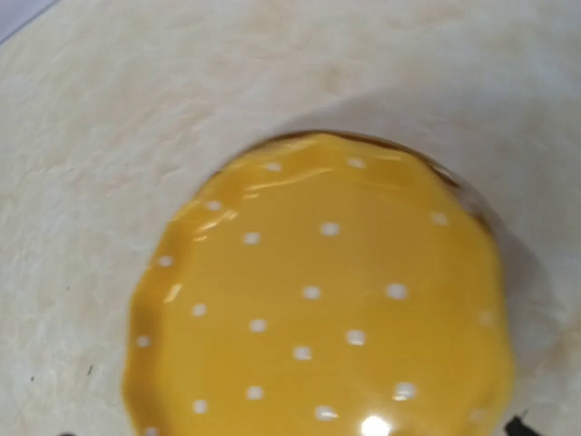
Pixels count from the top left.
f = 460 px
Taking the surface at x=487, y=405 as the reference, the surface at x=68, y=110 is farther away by 25.5 centimetres.
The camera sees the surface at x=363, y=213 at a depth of 21.4 centimetres.
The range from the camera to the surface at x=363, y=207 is 21.5 centimetres.
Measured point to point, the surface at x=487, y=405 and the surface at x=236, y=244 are 14.6 centimetres apart.
